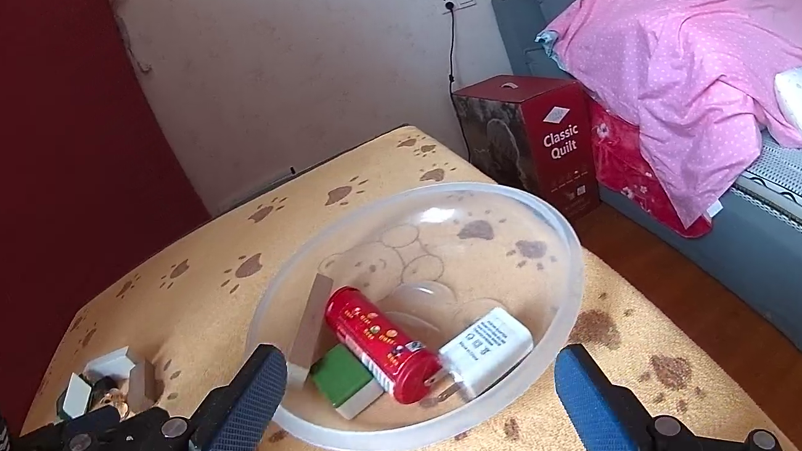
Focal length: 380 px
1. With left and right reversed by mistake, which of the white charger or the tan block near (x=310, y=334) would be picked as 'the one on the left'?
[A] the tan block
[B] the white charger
[B]
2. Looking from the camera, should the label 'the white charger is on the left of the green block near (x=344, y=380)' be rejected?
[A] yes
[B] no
[A]
